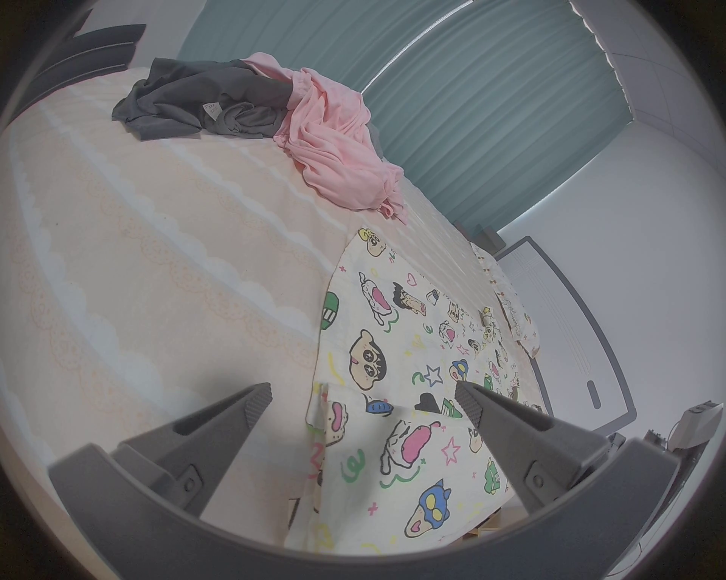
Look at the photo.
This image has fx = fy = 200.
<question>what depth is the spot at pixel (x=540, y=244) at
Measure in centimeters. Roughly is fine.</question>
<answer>122</answer>
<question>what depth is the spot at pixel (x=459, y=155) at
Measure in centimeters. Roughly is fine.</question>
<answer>121</answer>
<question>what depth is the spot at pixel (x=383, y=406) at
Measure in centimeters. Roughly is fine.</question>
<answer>11</answer>
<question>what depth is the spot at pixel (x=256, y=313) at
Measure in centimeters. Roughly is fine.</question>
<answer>11</answer>
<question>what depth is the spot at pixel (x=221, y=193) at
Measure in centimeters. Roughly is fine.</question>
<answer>14</answer>
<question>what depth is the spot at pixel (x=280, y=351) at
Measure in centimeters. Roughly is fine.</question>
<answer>11</answer>
